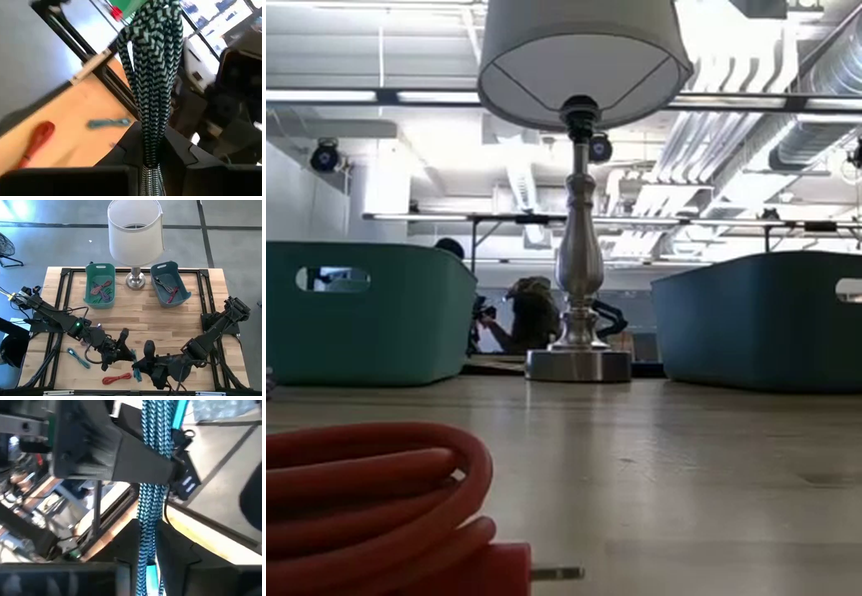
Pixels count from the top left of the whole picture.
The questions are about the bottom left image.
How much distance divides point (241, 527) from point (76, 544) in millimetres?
1120

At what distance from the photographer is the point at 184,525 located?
0.47 meters

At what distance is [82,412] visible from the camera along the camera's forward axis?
0.339ft

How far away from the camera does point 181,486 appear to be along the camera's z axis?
713mm

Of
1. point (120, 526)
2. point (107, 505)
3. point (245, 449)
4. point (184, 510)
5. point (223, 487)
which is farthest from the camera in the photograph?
point (245, 449)

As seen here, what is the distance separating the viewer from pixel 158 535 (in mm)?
95

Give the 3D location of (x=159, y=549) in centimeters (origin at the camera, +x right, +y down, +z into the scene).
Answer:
(1.5, 2.7, 9.3)

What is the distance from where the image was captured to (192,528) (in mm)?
446

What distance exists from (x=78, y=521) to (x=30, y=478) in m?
1.16

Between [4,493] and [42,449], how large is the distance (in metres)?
1.49

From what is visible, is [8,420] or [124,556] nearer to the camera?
[124,556]

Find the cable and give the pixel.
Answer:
(151, 486)

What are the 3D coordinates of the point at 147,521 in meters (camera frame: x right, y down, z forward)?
(0.009, 0.014, 0.103)

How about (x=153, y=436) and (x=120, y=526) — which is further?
(x=120, y=526)

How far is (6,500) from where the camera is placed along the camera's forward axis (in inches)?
51.83

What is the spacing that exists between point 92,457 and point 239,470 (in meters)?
1.76

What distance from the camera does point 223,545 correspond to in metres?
0.38

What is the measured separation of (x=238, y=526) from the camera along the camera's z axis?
1.22 metres
